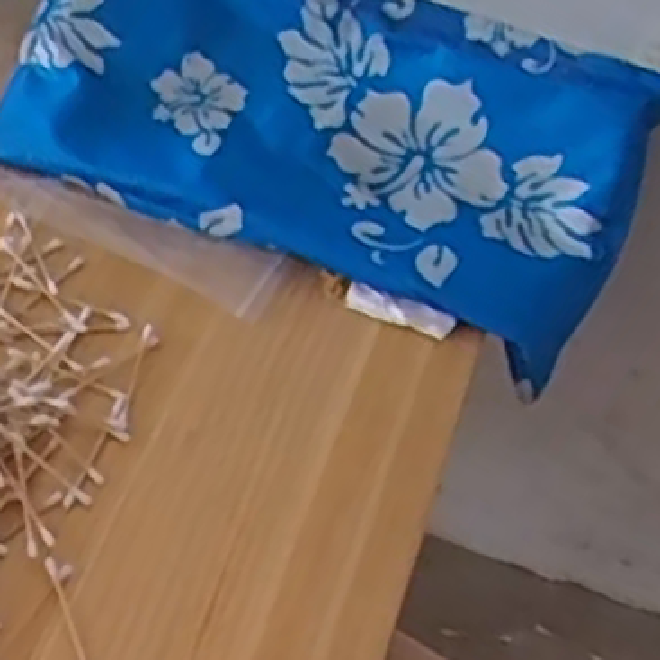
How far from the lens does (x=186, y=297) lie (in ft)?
1.975

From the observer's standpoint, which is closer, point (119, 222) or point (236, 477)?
point (236, 477)

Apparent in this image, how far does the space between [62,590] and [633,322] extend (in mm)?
409

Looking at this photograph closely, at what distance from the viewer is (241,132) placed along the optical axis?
64.2 centimetres

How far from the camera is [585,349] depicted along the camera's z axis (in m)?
0.770

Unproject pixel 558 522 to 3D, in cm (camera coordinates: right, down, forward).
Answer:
(17.9, 15.4, 92.6)

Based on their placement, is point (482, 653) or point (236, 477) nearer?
point (236, 477)

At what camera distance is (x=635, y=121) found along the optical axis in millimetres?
612

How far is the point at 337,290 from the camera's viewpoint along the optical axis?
0.617 metres

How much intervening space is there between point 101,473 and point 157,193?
0.166 metres

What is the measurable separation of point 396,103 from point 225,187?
0.349 feet

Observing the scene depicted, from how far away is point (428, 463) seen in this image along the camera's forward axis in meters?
0.577

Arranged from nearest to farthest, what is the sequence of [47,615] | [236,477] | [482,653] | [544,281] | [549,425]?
[47,615] → [236,477] → [544,281] → [549,425] → [482,653]

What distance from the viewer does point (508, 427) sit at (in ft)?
2.778

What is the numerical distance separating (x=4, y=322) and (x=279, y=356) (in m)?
0.147

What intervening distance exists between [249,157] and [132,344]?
0.130 m

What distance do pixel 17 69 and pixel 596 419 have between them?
0.455 m

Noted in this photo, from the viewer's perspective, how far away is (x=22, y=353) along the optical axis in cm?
57.2

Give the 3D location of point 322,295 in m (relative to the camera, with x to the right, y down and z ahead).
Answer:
(-0.005, -0.018, 0.616)

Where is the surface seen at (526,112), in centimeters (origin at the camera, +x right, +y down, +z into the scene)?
(10.1, -11.4, 61.8)

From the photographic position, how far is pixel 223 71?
65.0cm

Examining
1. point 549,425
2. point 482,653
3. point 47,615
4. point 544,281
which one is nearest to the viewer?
point 47,615

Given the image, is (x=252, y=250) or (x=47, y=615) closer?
(x=47, y=615)
